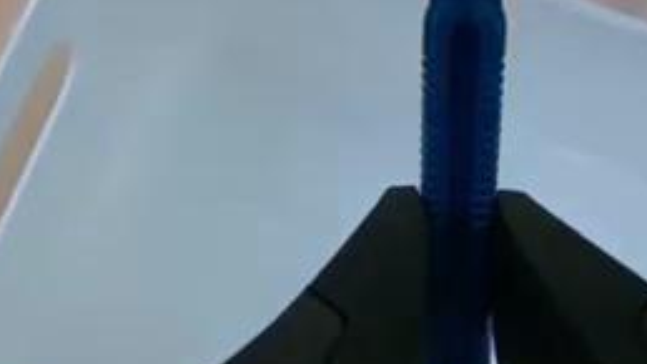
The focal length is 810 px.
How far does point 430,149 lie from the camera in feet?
0.33

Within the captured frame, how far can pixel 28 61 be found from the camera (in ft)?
0.53

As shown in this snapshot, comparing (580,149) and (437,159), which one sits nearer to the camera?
(437,159)

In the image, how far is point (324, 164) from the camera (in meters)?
0.23

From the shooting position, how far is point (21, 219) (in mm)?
187

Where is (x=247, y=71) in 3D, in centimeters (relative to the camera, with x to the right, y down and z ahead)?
(-2.2, -3.2, 23.6)

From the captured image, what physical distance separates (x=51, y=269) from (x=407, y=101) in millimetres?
107

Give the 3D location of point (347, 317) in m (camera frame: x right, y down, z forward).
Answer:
(0.002, 0.012, 0.072)

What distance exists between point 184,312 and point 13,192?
2.20 inches

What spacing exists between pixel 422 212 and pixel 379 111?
0.14 m

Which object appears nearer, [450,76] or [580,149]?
[450,76]

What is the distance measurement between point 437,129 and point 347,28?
12.3 centimetres

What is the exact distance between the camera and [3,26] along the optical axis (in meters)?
0.24

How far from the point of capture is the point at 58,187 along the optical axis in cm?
20.3

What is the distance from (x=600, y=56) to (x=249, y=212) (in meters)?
0.10

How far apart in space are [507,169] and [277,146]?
0.221 ft

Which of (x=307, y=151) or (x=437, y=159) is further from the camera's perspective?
(x=307, y=151)

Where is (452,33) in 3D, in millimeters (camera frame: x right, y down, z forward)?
(16, -18, 95)

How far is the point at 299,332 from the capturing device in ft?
0.23

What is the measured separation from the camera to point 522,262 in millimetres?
82

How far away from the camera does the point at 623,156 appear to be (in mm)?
231
